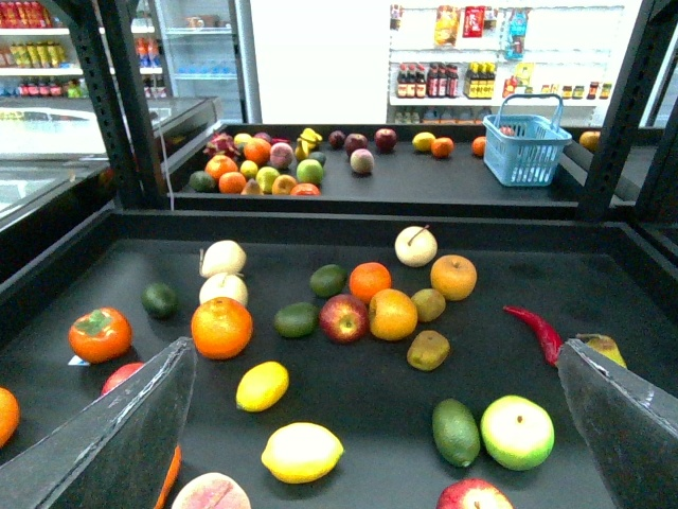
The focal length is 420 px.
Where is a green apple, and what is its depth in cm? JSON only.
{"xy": [516, 428], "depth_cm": 49.8}
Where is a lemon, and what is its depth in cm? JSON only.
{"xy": [302, 451], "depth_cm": 49.7}
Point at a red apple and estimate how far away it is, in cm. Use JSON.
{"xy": [344, 320], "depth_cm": 68.8}
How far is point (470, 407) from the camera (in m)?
0.591
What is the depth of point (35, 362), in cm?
69.5
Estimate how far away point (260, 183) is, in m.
1.225
